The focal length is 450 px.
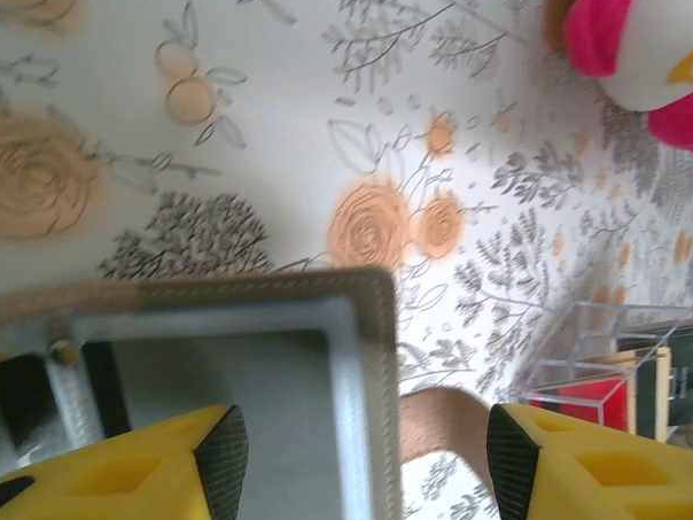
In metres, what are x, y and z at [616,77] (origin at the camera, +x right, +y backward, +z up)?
(0.134, -0.217, 0.091)

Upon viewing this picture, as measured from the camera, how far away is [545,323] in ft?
0.92

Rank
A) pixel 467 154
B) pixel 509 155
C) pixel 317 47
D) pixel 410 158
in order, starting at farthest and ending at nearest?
pixel 509 155, pixel 467 154, pixel 410 158, pixel 317 47

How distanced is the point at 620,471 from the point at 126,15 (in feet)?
0.44

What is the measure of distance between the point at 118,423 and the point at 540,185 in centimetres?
22.9

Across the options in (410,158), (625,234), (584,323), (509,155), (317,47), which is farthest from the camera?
(625,234)

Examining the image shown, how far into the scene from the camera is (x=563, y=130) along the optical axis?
9.96 inches

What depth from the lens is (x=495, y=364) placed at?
9.71 inches

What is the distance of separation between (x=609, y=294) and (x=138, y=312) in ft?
1.18

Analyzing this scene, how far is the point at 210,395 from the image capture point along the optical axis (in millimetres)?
103

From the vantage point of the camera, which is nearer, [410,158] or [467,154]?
[410,158]

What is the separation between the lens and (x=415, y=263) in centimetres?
18.7

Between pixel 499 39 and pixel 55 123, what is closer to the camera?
pixel 55 123

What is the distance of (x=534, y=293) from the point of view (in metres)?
0.26

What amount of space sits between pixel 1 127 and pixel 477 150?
172 millimetres

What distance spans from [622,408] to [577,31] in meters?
0.21

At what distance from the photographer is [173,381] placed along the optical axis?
0.10 metres

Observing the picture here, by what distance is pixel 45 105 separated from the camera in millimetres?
97

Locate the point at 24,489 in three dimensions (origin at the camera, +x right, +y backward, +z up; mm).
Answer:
(-44, -61, -31)

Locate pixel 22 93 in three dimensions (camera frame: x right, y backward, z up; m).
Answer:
(-0.068, -0.095, 0.035)

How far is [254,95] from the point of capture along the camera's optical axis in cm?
12.8

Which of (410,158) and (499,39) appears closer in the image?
(410,158)

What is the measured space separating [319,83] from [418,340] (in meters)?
0.11
